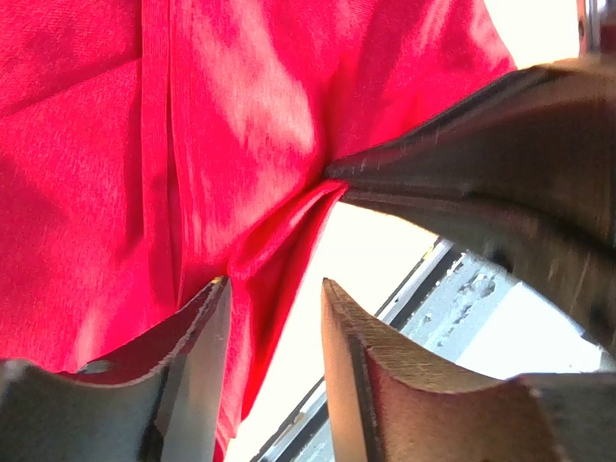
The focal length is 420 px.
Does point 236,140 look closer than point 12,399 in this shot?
No

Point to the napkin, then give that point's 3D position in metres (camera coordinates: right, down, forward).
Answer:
[34,192], at (-0.079, -0.011, 0.114)

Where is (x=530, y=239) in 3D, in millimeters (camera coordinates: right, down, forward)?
(49, 2, 95)

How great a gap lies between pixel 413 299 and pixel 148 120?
22.8cm

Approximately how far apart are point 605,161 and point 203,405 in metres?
0.089

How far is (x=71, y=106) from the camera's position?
112 millimetres

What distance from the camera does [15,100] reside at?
0.347 feet

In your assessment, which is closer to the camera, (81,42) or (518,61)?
(81,42)

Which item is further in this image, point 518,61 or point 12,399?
point 518,61

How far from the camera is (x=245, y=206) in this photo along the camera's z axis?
0.152 metres

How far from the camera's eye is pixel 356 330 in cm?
9.6

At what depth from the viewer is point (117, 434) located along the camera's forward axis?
0.164 feet

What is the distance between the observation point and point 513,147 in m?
0.090

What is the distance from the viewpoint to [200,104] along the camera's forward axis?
0.437ft

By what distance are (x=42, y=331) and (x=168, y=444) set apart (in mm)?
93

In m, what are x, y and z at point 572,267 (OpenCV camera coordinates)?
(0.052, 0.007, 0.085)

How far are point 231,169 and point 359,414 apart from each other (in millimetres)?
95

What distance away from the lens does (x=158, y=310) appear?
152 millimetres
